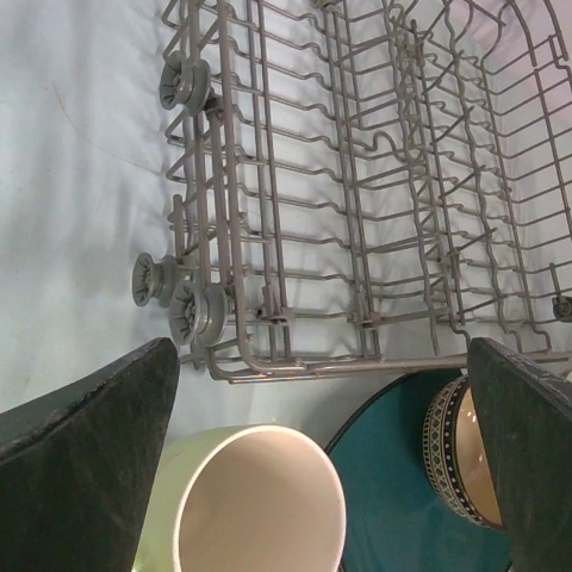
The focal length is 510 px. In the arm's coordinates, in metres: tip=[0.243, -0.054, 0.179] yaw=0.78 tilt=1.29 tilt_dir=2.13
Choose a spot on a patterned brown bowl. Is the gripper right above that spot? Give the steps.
Patterned brown bowl: at (457, 467)
Where the gripper would land: (125, 401)
Gap right in the picture ≈ 0.198 m
Gap up in the picture ≈ -0.036 m
Picture right, in the arm's axes = (cos(yaw), sin(yaw)) = (cos(0.78), sin(0.78)) = (0.711, 0.703)
Picture up, in the arm's axes = (-sin(yaw), cos(yaw)) = (-0.703, 0.711)
Move = gap right × picture right + gap up × picture up = 0.198 × (0.711, 0.703) + (-0.036) × (-0.703, 0.711) = (0.166, 0.114) m
Target = tip + move = (0.243, -0.054) + (0.166, 0.114) = (0.409, 0.060) m
Length of the move = √(0.166² + 0.114²) = 0.201 m
Lined up (within 0.02 m)? 0.201 ≥ 0.02, so no
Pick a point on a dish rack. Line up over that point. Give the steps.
Dish rack: at (390, 215)
Where the gripper would land: (125, 401)
Gap right in the picture ≈ 0.211 m
Gap up in the picture ≈ 0.178 m
Picture right, in the arm's axes = (cos(yaw), sin(yaw)) = (cos(0.78), sin(0.78)) = (0.711, 0.703)
Picture up, in the arm's axes = (-sin(yaw), cos(yaw)) = (-0.703, 0.711)
Move = gap right × picture right + gap up × picture up = 0.211 × (0.711, 0.703) + 0.178 × (-0.703, 0.711) = (0.025, 0.275) m
Target = tip + move = (0.243, -0.054) + (0.025, 0.275) = (0.268, 0.221) m
Length of the move = √(0.025² + 0.275²) = 0.276 m
Already lined up (within 0.02 m)? 0.276 ≥ 0.02, so no
